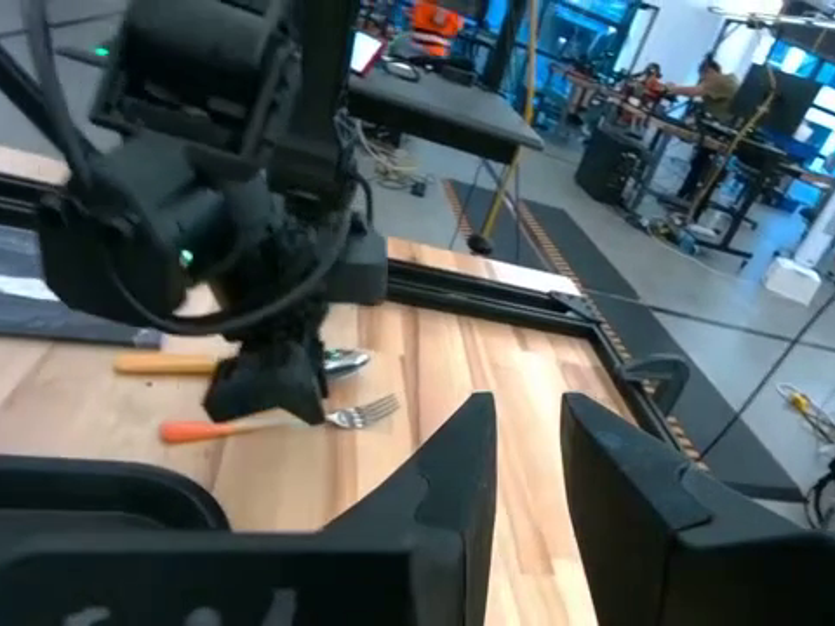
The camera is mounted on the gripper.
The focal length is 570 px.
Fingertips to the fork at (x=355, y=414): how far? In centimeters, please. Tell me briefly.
roughly 38.8 cm
